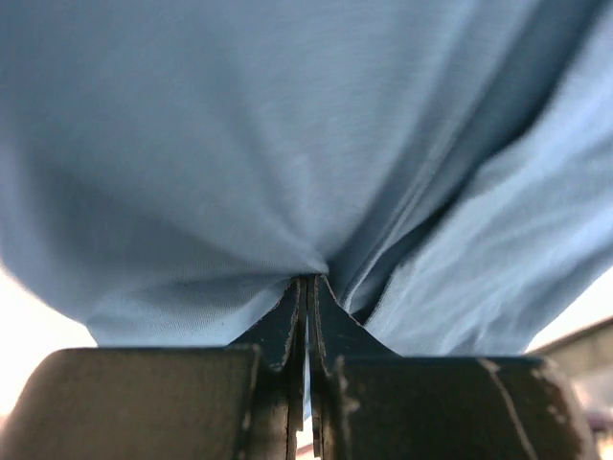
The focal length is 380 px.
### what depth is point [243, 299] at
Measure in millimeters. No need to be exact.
143 mm

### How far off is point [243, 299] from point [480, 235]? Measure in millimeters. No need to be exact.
100 mm

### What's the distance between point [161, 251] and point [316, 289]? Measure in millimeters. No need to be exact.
52 mm

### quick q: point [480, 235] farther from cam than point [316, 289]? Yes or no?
yes

